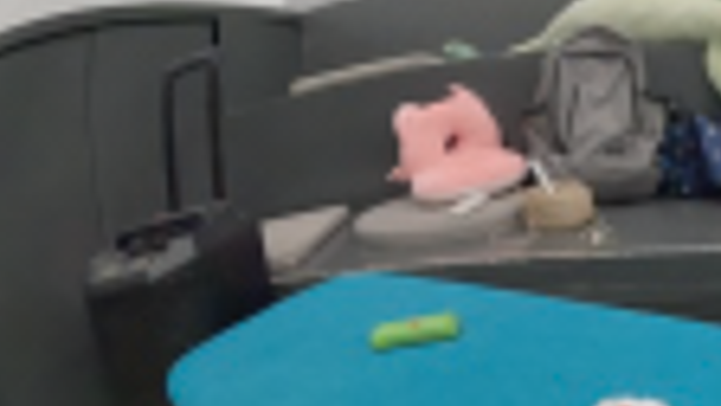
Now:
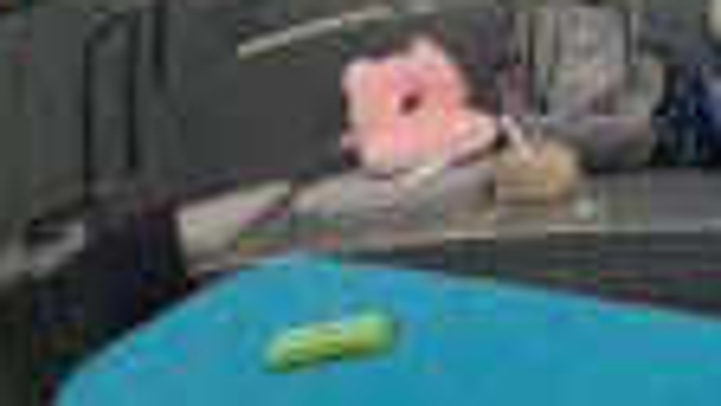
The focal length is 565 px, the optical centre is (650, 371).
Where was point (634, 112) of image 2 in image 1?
[639, 153]
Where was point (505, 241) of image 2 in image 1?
[534, 262]
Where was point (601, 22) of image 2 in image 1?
[612, 76]
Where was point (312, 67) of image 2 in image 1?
[362, 107]
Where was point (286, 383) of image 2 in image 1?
[386, 358]
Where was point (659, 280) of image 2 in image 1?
[653, 293]
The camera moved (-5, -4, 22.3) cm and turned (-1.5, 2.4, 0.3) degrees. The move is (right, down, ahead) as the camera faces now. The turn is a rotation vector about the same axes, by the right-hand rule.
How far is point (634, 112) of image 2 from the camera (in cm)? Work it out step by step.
In image 1: (639, 153)
Lens distortion: too large to triangulate
Depth by eye ≈ 102.0 cm
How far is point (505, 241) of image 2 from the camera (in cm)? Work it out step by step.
In image 1: (534, 262)
Lens distortion: small
Without the rotation = (534, 262) rotated by (1.5, -2.4, -0.3) degrees = (508, 246)
Shift in y = 246 - 241 = 5 px, too small to triangulate
Depth by eye ≈ 72.1 cm
